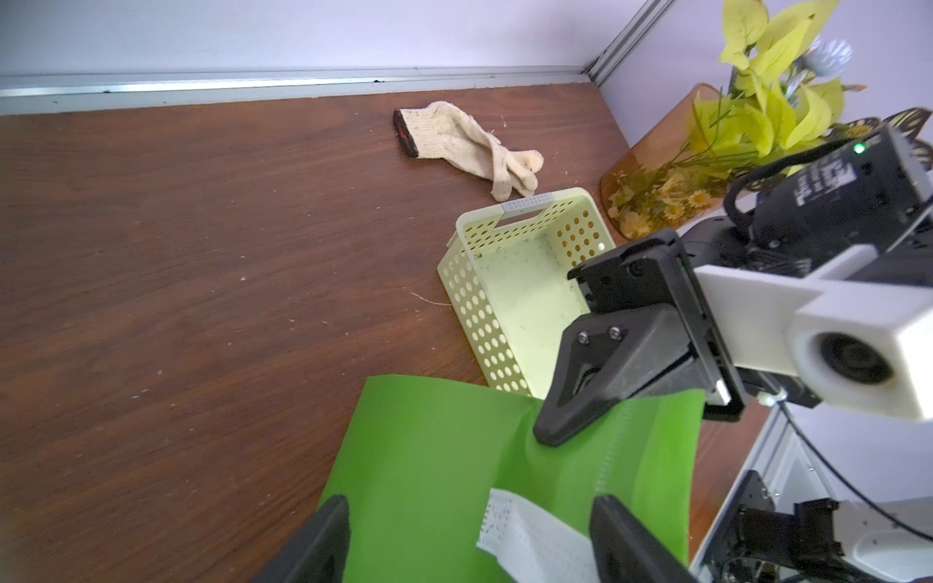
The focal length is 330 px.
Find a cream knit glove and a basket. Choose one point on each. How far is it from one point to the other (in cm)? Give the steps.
Cream knit glove: pixel (439, 132), depth ~ 43.0 cm
Basket: pixel (513, 253), depth ~ 44.2 cm
Difference in the image plane ~ 17.9 cm
Depth difference = 44.2 - 43.0 = 1.2 cm
Distance = sqrt(difference in the image plane**2 + depth difference**2) = sqrt(17.9**2 + 1.2**2) = 17.9 cm
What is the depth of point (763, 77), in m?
0.344
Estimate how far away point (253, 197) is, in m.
0.318
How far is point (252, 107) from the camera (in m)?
0.343
